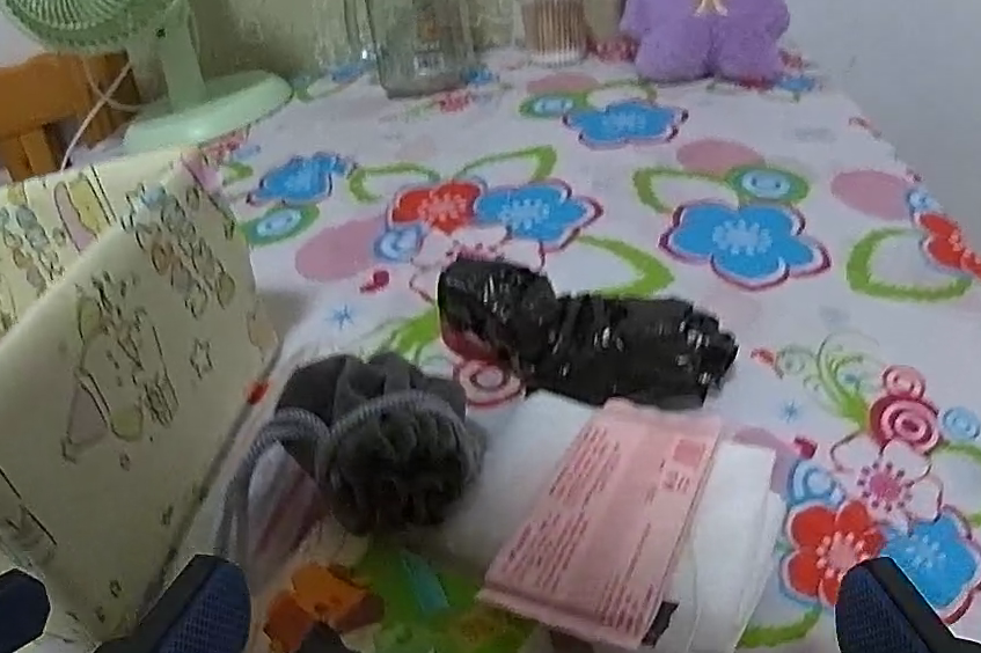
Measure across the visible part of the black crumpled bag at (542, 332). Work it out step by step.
Actual size ≈ 10.4 cm
Opposite edges: (438, 309), (727, 373)
Apparent size = √((727 − 438)² + (373 − 309)²) = 296 px
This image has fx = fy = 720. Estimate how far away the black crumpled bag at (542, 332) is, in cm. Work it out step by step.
Depth = focal length × actual size ÷ apparent size = 720 × 10.4 ÷ 296 = 25.3 cm
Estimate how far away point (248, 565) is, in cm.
18.0
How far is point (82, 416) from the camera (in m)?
0.169
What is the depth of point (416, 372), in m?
0.219
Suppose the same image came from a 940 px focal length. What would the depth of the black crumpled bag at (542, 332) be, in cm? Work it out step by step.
Depth = focal length × actual size ÷ apparent size = 940 × 10.4 ÷ 296 = 33.0 cm
